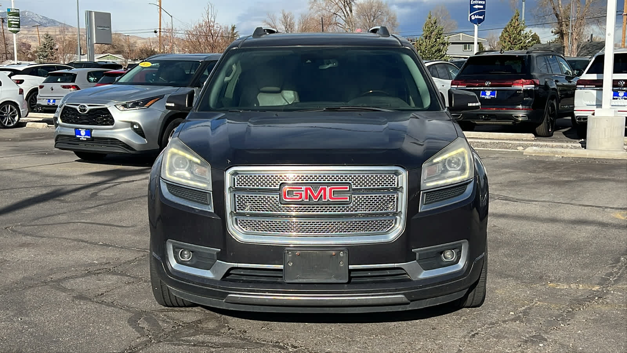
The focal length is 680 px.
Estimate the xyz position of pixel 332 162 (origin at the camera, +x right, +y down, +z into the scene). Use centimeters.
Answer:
(10, -7, 353)

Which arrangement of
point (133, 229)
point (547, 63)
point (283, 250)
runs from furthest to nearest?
point (547, 63) > point (133, 229) > point (283, 250)

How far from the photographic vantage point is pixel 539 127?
46.2 ft

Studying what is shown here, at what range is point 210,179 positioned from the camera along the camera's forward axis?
11.9 feet

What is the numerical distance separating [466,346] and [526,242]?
8.09 feet

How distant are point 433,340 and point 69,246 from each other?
11.3 ft

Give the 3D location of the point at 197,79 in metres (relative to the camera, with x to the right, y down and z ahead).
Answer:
(-1.87, -1.56, 10.95)

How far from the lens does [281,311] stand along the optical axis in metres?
3.55

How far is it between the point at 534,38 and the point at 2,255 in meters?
78.2

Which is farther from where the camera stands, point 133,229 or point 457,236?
point 133,229

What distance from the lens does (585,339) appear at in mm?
3859

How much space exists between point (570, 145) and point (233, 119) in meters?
9.43

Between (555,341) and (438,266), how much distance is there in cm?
86

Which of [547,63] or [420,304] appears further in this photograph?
[547,63]

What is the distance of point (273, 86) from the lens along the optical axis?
5039mm

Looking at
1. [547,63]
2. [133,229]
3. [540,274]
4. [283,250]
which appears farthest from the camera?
[547,63]

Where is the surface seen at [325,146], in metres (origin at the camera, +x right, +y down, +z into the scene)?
(0.06, -0.16, 3.67)

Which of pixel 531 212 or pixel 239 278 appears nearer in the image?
pixel 239 278

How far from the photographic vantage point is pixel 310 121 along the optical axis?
4.25m

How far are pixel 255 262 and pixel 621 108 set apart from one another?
34.5ft

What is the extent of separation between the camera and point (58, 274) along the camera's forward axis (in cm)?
507

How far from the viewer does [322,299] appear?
3473 mm

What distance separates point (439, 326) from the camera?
406cm
